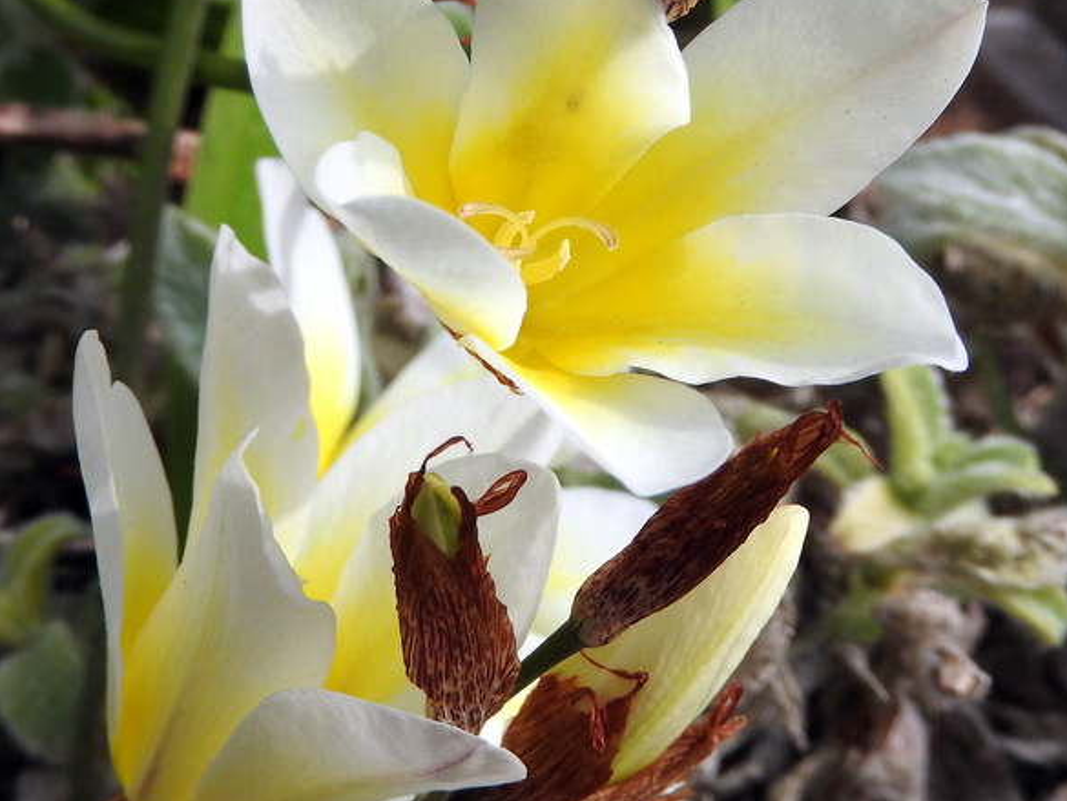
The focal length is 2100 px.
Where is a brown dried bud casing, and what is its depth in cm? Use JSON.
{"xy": [701, 528], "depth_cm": 11.6}
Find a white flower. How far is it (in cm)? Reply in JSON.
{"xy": [622, 170], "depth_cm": 12.7}
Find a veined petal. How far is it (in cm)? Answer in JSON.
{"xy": [763, 307], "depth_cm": 12.0}
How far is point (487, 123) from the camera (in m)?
0.125
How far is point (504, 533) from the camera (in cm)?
12.1
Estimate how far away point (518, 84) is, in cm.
12.3
